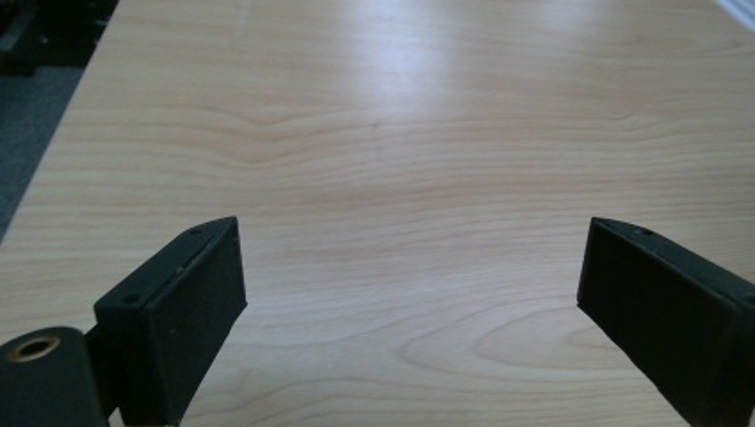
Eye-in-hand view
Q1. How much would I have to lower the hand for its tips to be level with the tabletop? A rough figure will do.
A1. 45 mm

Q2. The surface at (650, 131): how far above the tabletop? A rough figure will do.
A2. 0 mm

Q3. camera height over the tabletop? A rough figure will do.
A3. 141 mm

